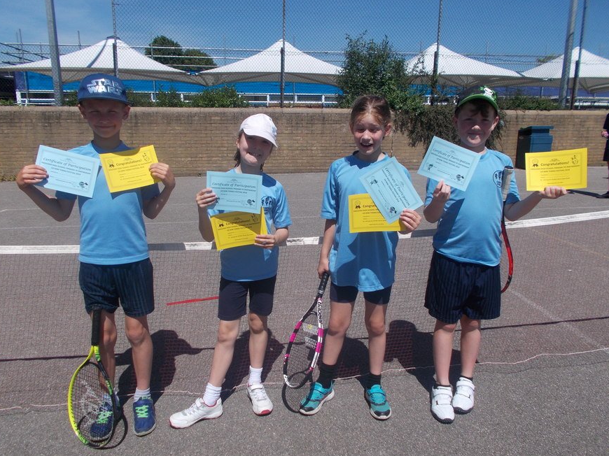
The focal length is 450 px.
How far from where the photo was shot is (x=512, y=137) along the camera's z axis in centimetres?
1445

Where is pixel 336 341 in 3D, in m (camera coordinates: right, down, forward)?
(0.19, 0.68, 2.67)

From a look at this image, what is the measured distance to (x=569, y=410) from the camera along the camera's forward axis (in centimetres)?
262

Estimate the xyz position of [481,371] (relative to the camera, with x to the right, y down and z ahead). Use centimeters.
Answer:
(120, 98, 304)

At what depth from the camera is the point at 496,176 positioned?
8.38 ft

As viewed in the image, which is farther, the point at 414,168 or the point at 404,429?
the point at 414,168

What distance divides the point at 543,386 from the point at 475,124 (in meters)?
1.73

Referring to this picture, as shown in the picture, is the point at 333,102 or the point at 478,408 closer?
the point at 478,408

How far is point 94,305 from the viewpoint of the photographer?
2.41 metres

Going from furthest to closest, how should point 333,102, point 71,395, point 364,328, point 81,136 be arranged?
point 333,102 > point 81,136 > point 364,328 > point 71,395

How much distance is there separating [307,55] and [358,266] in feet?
43.1

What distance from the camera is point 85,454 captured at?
2292 mm

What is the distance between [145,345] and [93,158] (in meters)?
1.08

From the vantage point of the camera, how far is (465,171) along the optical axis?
2.34 m

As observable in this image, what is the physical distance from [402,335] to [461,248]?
1.25m

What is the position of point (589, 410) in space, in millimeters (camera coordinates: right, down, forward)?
(1674, 1073, 2627)

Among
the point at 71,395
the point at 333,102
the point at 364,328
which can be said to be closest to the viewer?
the point at 71,395

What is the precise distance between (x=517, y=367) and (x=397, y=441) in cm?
120

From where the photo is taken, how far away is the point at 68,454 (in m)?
2.29

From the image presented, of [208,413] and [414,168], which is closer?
[208,413]

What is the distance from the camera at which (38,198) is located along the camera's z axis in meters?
2.30

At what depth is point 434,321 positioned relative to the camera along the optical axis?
12.8 ft

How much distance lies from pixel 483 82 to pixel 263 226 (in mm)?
19004
